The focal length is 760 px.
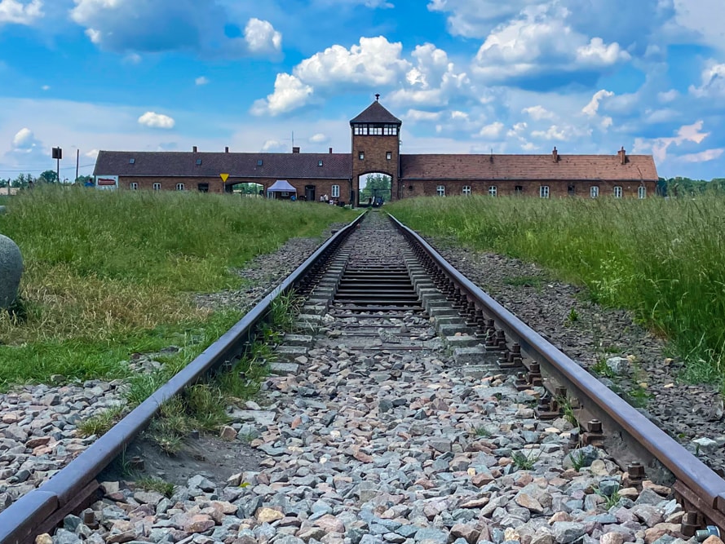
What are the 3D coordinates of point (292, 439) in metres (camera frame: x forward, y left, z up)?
(3.93, 0.36, -0.87)

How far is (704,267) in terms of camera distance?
568cm

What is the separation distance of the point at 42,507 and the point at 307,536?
2.87ft

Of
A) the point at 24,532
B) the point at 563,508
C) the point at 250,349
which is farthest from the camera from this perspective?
the point at 250,349

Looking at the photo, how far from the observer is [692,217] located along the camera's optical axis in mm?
6430

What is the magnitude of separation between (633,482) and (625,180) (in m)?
79.3

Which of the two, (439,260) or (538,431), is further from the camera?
(439,260)

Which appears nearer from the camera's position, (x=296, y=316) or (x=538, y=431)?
(x=538, y=431)

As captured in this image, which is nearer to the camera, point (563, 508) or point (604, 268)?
point (563, 508)

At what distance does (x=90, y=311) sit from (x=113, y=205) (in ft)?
26.3

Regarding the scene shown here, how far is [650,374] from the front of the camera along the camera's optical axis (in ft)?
16.2

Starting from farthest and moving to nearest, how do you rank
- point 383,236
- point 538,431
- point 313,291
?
point 383,236
point 313,291
point 538,431

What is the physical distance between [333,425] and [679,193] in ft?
17.0

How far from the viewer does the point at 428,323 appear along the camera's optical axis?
7212 mm

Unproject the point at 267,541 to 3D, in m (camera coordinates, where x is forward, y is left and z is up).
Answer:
(2.62, 0.33, -0.93)

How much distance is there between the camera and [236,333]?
5.38 m

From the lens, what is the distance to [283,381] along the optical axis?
499cm

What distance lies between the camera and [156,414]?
144 inches

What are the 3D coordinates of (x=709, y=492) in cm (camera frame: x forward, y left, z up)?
(254, -116, -74)

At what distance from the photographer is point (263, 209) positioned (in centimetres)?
2435

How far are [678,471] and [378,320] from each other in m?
4.73

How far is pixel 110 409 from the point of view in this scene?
3.97m

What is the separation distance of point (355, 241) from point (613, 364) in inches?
547
